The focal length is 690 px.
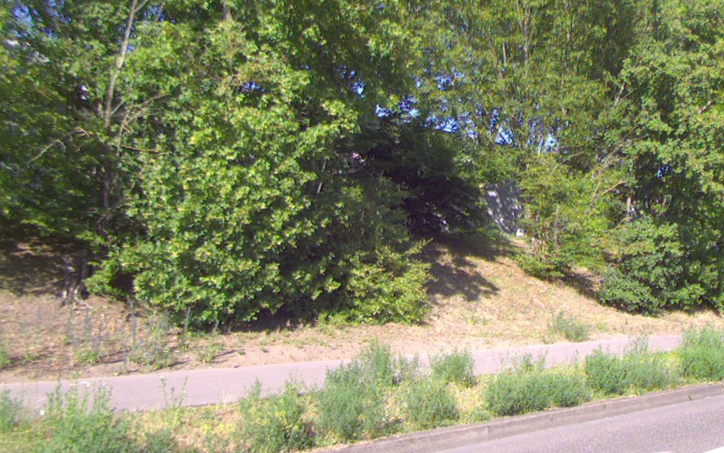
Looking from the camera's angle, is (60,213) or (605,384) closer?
(605,384)

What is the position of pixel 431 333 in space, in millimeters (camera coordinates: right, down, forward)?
(1281, 1897, 12529)

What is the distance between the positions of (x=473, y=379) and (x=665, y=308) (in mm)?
12116

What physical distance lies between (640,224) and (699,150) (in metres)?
2.46

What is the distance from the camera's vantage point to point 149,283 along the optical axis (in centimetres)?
997

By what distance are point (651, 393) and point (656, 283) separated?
11302 millimetres

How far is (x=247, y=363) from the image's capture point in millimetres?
9837

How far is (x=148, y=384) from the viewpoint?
807cm

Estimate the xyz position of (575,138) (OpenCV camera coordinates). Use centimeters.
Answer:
(688, -271, 2206)

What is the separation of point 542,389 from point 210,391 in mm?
3685

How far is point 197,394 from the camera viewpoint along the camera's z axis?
24.8 feet

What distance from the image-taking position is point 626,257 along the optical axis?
1844 cm

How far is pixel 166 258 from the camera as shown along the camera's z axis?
10.5 m

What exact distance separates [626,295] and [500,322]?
485 cm

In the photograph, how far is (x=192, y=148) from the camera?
37.2ft

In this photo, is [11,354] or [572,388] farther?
[11,354]

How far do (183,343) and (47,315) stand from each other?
1.91 m

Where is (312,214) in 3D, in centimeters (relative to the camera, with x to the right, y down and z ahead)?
(-79, -17, 1136)

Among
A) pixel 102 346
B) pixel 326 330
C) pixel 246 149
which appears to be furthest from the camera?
pixel 326 330

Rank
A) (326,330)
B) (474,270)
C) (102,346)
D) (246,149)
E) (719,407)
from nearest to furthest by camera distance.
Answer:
(719,407) → (102,346) → (246,149) → (326,330) → (474,270)

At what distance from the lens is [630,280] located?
1756cm

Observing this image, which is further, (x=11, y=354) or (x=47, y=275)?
(x=47, y=275)

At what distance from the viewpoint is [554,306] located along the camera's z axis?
16.3m
